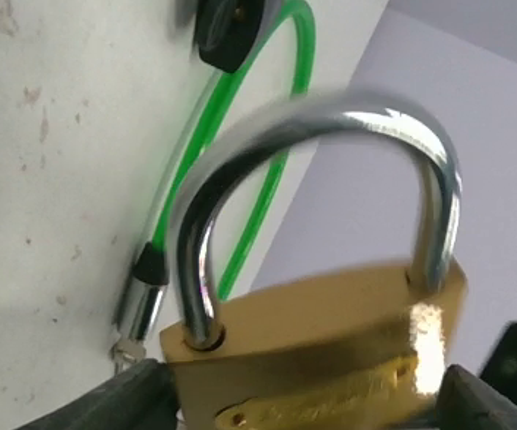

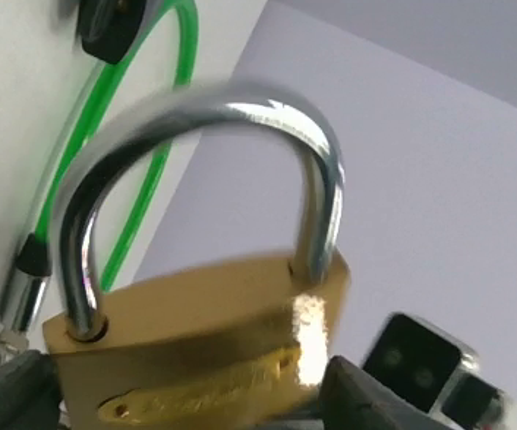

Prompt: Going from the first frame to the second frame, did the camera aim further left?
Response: no

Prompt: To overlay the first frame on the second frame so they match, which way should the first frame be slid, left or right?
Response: left

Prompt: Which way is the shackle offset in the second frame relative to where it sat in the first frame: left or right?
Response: left

